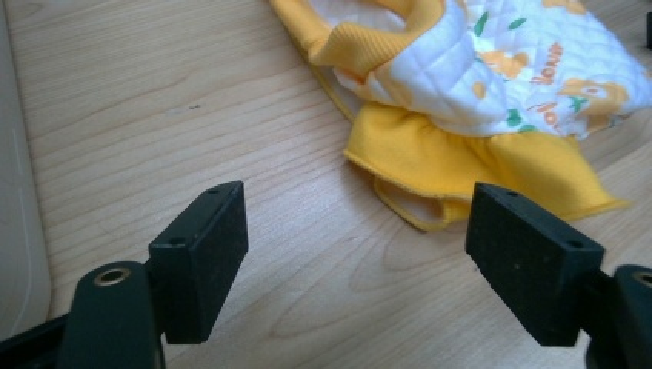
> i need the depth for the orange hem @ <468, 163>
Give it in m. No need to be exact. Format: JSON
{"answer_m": 0.13}
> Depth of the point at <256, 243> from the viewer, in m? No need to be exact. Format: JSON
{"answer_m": 0.13}
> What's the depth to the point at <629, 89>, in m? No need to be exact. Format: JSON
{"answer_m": 0.14}
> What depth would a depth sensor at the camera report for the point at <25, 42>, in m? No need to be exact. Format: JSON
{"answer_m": 0.17}
